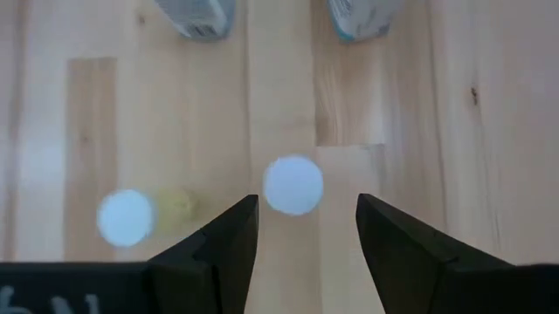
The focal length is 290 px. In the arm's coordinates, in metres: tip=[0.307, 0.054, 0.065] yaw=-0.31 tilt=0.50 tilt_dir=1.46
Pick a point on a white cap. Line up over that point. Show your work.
White cap: pixel (127, 210)
Where the gripper would land: (310, 206)
Error right in the picture ≈ -0.083 m
Error up in the picture ≈ -0.003 m
Picture right, in the arm's axes = (cos(yaw), sin(yaw)) = (cos(-0.31), sin(-0.31)) = (0.952, -0.305)
Picture up, in the arm's axes = (-sin(yaw), cos(yaw)) = (0.305, 0.952)
Move = error right · picture right + error up · picture up = -0.083 · (0.952, -0.305) + (-0.003) · (0.305, 0.952) = (-0.080, 0.022) m
Target = tip + move = (0.307, 0.054) + (-0.080, 0.022) = (0.227, 0.076) m
Distance to move = √((-0.080)² + 0.022²) = 0.083 m
Lined up before the move (within 0.02 m)? 0.083 ≥ 0.02, so no
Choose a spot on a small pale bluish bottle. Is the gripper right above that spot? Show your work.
Small pale bluish bottle: pixel (201, 17)
Where the gripper would land: (310, 206)
Error right in the picture ≈ -0.064 m
Error up in the picture ≈ 0.109 m
Picture right, in the arm's axes = (cos(yaw), sin(yaw)) = (cos(-0.31), sin(-0.31)) = (0.952, -0.305)
Picture up, in the arm's axes = (-sin(yaw), cos(yaw)) = (0.305, 0.952)
Move = error right · picture right + error up · picture up = -0.064 · (0.952, -0.305) + 0.109 · (0.305, 0.952) = (-0.028, 0.123) m
Target = tip + move = (0.307, 0.054) + (-0.028, 0.123) = (0.279, 0.177) m
Distance to move = √((-0.028)² + 0.123²) = 0.126 m
Lined up (within 0.02 m)? 0.126 ≥ 0.02, so no
